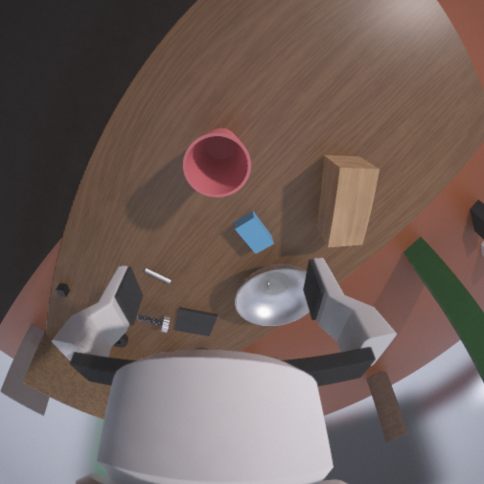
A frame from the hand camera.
For alignment with the driver bit seen at (157, 275), the direction of travel is left.
Given the block seen at (253, 232) and the surface at (90, 254), the closer one to the gripper is the block seen at (253, 232).
The lateral shift required before the jaws line up with the bowl seen at (275, 300) is nine centimetres to the right.
In the gripper's forward direction, the gap from the tips to the cup seen at (217, 164) measures twenty-three centimetres.
To grasp the block seen at (346, 199), the jaws have to slide right.
Measured at the fingertips, my distance to the tile seen at (195, 321) is forty-five centimetres.
